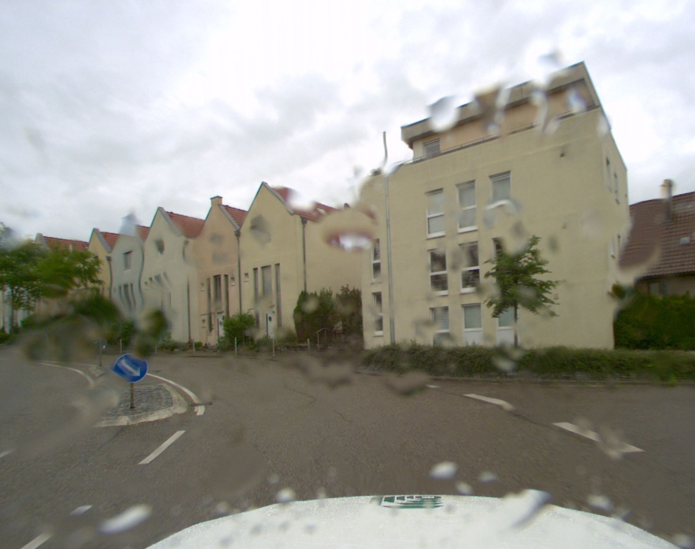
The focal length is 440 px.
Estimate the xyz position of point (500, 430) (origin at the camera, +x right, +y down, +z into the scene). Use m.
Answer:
(2.19, 2.19, 5.86)

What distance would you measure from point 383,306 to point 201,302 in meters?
16.4

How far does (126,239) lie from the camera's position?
3868cm

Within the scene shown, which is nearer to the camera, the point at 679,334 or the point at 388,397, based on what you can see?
the point at 388,397

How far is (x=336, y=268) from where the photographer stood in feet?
97.8

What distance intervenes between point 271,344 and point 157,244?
14.7m

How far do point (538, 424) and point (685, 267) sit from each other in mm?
24643

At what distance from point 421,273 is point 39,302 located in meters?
40.2

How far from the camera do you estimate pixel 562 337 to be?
16.6 m

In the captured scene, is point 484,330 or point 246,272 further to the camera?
point 246,272

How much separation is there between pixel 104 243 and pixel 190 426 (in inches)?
1520

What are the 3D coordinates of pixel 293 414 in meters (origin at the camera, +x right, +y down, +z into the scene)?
(-0.99, 2.58, 8.11)

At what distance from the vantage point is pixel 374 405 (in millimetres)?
8346

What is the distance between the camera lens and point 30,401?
11.8 meters

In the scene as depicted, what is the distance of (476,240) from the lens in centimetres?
1955

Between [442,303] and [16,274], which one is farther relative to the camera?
[16,274]

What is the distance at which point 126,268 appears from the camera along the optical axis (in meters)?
38.4

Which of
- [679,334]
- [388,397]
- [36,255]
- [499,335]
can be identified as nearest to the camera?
[388,397]

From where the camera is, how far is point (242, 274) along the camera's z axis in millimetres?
30539

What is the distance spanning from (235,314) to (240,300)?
6.02 ft

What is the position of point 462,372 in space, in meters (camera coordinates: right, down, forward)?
(3.26, 2.71, 11.86)

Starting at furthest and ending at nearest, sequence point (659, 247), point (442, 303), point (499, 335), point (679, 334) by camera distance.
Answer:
point (659, 247), point (442, 303), point (499, 335), point (679, 334)

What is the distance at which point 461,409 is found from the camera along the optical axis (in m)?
7.43
